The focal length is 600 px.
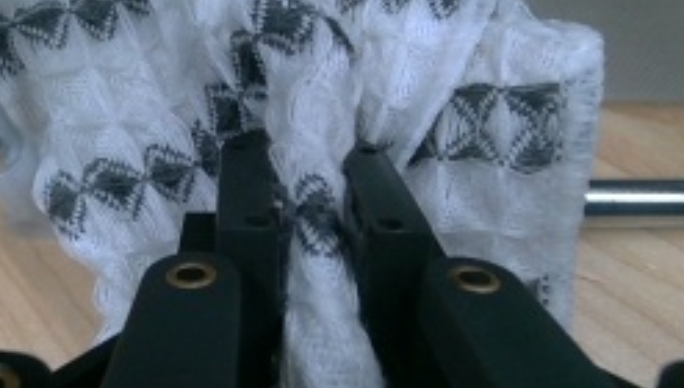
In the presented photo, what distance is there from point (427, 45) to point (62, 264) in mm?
80

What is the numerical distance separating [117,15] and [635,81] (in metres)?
0.121

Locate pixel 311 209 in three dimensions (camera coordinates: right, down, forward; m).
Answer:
(-0.004, 0.002, 0.081)

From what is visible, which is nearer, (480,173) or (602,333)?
(480,173)

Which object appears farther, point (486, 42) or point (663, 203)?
point (663, 203)

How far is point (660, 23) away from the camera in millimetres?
162

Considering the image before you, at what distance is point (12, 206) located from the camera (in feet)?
0.369

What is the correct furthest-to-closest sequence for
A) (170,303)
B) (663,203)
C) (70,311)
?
(663,203) > (70,311) > (170,303)

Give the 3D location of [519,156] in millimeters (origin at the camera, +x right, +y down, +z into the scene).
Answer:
(24, -5, 86)

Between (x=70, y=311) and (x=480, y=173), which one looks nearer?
(x=480, y=173)

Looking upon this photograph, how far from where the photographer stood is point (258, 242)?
0.074m

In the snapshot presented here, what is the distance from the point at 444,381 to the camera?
0.072m

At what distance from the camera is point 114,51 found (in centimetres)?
8.9

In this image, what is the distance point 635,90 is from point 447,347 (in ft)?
0.357

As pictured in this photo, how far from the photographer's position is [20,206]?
11.0 cm

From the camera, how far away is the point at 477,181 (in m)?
0.090

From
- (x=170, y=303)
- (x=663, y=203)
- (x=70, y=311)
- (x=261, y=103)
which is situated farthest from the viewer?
(x=663, y=203)

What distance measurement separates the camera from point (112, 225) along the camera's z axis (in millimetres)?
86

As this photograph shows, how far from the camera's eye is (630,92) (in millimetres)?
151

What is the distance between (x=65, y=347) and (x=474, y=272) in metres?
0.075

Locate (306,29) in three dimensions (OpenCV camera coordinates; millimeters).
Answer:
(-5, -22, 81)

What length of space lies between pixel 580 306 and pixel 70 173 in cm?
9.9
